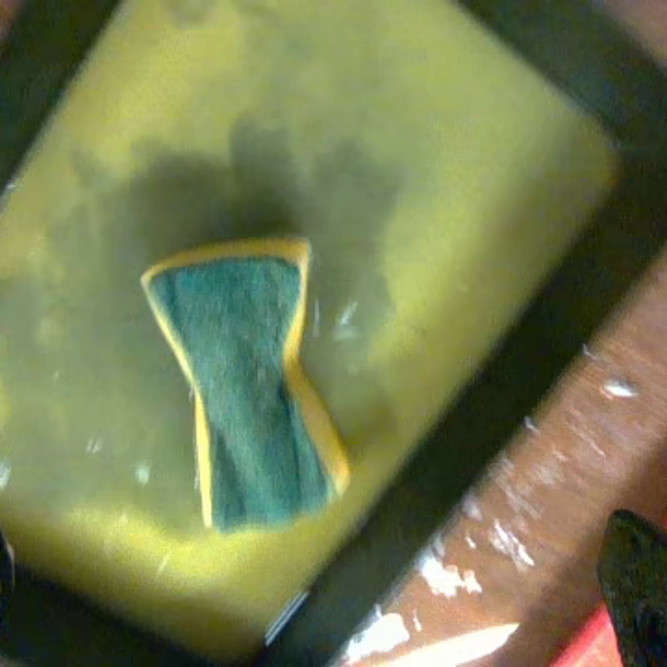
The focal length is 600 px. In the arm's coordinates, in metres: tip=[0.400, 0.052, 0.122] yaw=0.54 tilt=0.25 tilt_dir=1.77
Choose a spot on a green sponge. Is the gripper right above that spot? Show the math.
Green sponge: at (226, 289)
Going straight down, the gripper lands at: (278, 373)
Gap right in the picture: about -0.015 m
Gap up in the picture: about 0.027 m
Picture right, in the arm's axes = (cos(yaw), sin(yaw)) = (cos(0.54), sin(0.54)) = (0.858, 0.514)
Picture up, in the arm's axes = (-sin(yaw), cos(yaw)) = (-0.514, 0.858)
Move = gap right * picture right + gap up * picture up = -0.015 * (0.858, 0.514) + 0.027 * (-0.514, 0.858) = (-0.027, 0.015) m
Goal = tip + move = (0.400, 0.052) + (-0.027, 0.015) = (0.373, 0.067) m
Distance to move = sqrt((-0.027)^2 + 0.015^2) = 0.031 m
Lined up (within 0.02 m)? 0.031 >= 0.02, so no
